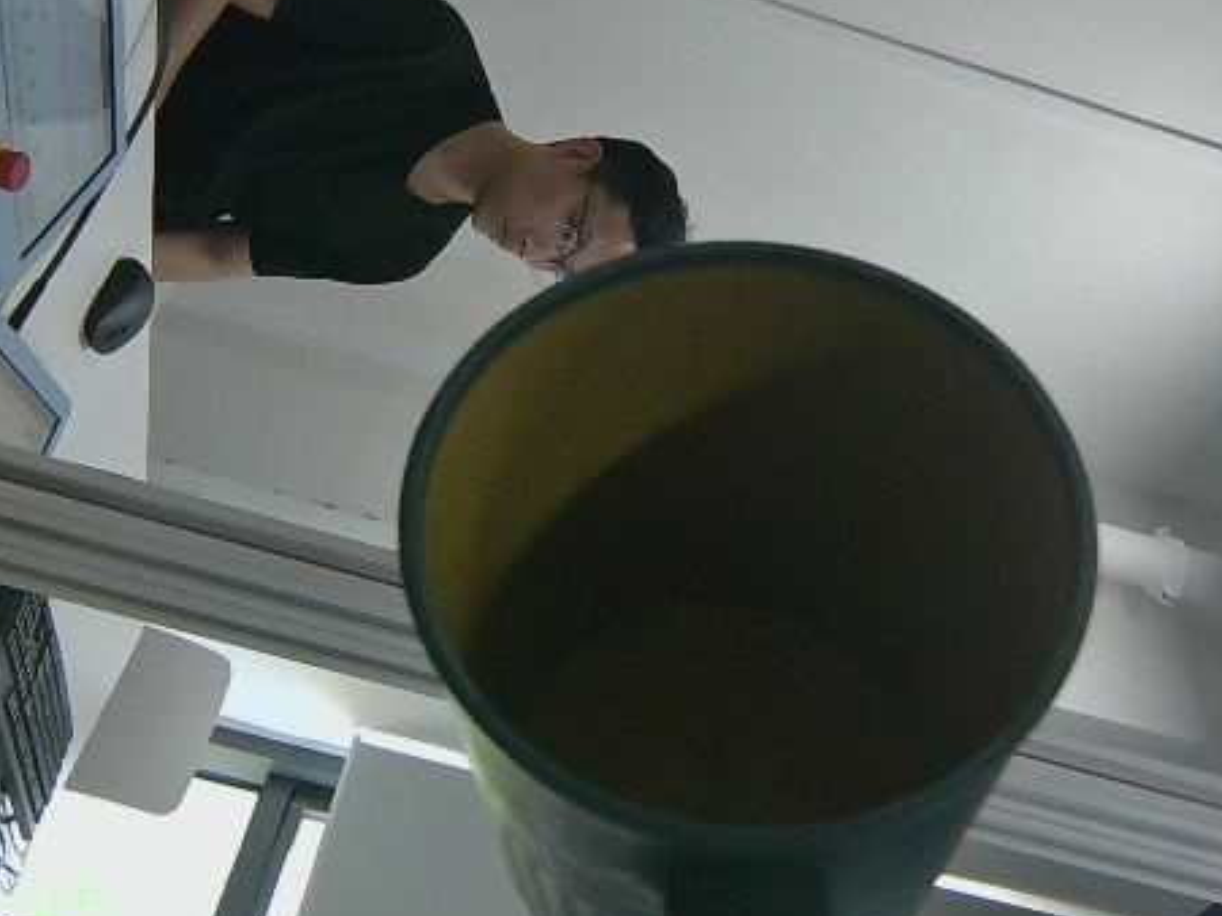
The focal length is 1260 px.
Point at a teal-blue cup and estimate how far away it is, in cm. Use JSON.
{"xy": [746, 516], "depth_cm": 20.4}
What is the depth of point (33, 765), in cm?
137.7
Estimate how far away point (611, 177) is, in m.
1.636
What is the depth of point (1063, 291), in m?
2.754
